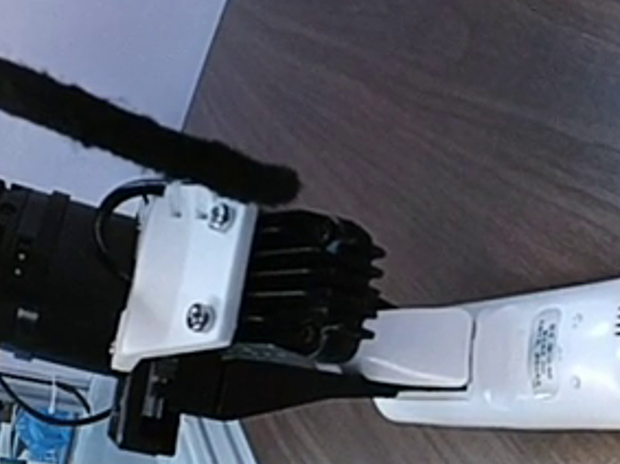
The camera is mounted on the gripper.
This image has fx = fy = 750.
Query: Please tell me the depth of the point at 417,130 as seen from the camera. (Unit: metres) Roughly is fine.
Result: Approx. 0.34 m.
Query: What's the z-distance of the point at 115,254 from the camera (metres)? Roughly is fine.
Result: Approx. 0.23 m.
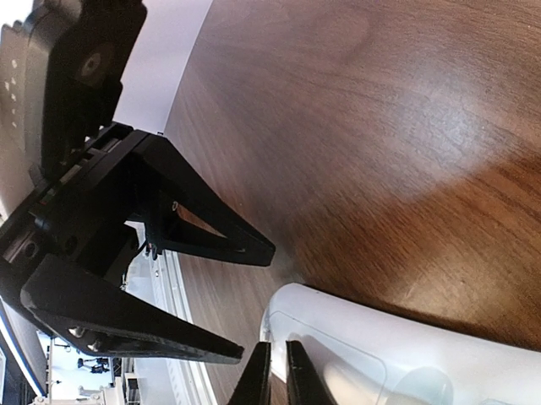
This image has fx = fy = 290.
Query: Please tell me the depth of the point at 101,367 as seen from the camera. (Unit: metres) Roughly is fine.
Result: Approx. 2.82 m.
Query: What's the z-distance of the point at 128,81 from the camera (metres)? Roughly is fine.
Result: Approx. 0.49 m.
